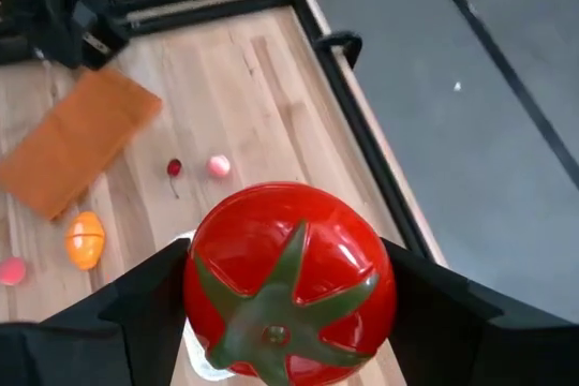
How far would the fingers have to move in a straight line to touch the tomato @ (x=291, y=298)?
3.2 cm
